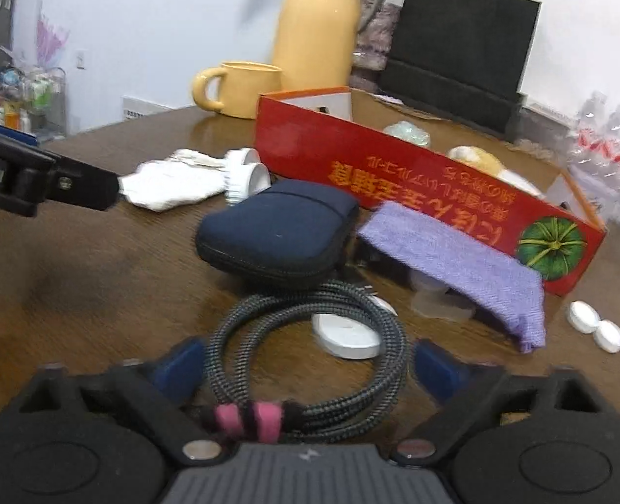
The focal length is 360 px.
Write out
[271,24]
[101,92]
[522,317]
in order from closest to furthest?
1. [522,317]
2. [271,24]
3. [101,92]

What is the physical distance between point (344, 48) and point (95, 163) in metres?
0.421

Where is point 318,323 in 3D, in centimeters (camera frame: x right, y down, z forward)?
(0.4, 3.5, 17.9)

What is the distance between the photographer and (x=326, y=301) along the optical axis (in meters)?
0.184

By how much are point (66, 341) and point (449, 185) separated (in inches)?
10.97

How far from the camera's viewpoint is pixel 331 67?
1.758ft

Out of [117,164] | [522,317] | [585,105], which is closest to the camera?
[522,317]

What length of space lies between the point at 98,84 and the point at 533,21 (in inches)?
59.08

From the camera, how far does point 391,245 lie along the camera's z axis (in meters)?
0.219

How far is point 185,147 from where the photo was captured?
37.8 centimetres

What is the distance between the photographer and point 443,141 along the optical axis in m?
0.463

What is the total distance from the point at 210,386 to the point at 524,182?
1.171ft

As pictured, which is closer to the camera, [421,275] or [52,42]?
[421,275]

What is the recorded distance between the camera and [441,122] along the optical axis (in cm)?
45.4

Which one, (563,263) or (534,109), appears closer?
(563,263)

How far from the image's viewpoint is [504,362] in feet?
0.625

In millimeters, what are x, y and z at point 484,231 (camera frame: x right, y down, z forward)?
(142, -17, 274)

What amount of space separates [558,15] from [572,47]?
0.234ft

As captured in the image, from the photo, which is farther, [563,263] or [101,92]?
[101,92]

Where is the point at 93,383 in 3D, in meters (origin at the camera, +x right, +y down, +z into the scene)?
(-0.054, 0.033, 0.076)

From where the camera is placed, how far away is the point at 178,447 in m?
0.055

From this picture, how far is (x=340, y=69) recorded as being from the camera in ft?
1.797

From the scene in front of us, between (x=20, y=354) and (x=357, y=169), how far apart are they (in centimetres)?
27.7
